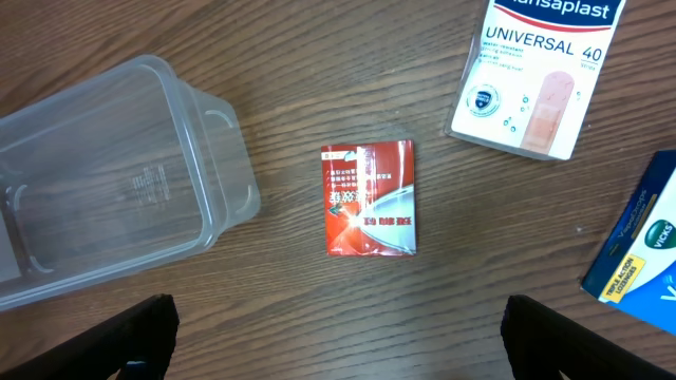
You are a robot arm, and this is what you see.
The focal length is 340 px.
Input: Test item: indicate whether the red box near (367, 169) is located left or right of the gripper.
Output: Right
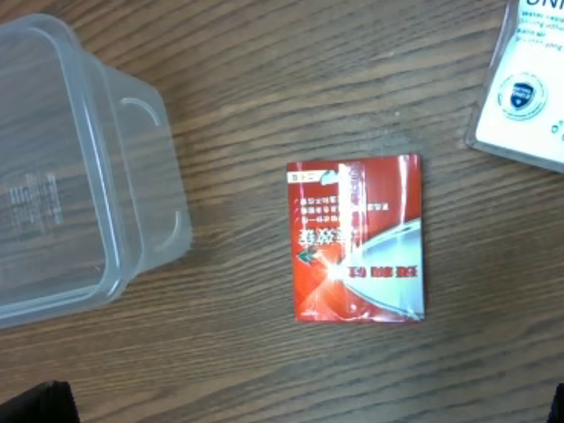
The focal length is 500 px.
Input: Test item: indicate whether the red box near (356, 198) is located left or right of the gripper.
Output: Right
